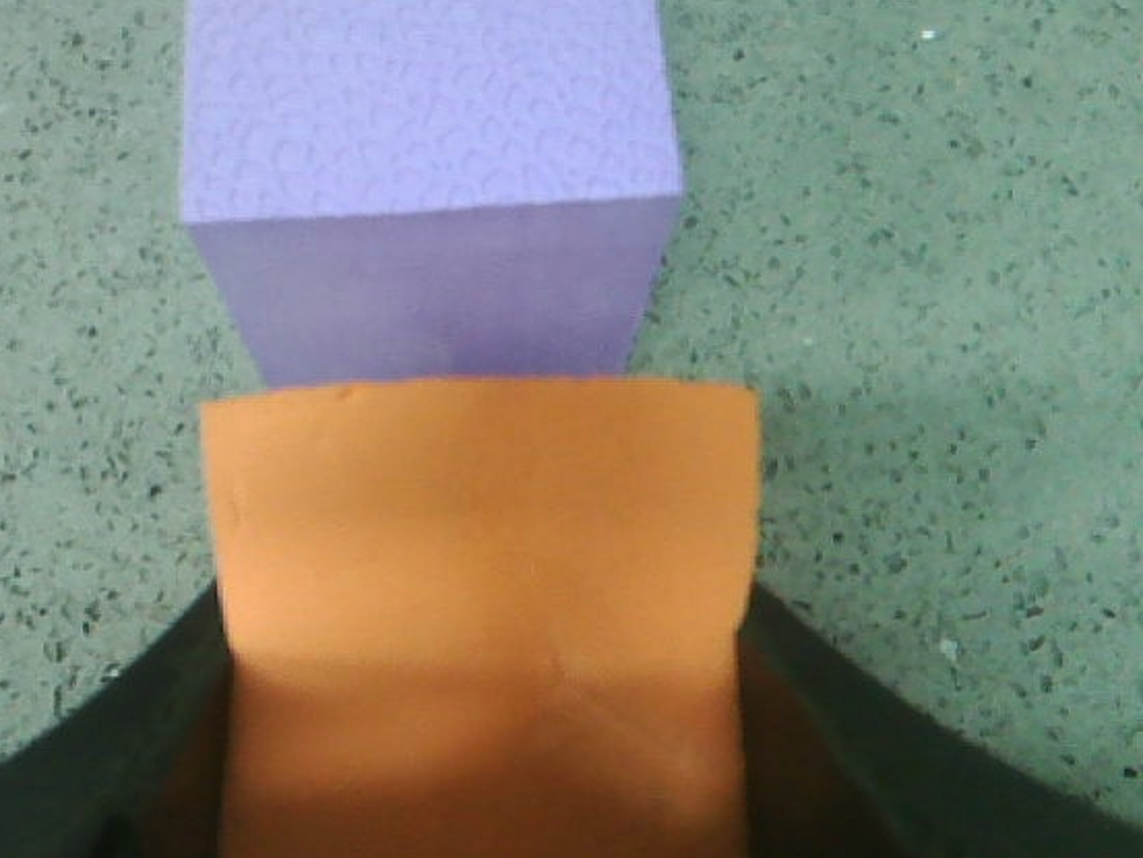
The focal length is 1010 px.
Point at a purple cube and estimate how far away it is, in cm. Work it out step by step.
Pixel: (433, 180)
Edges: (182, 172), (681, 172)
Apparent size = 681 - 182 = 499 px
Real size: about 6.0 cm
Distance = focal length * real size / apparent size = 1010 * 6.0 / 499 = 12.1 cm
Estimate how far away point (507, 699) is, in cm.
9.6
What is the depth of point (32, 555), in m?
0.166
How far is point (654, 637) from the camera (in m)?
0.098
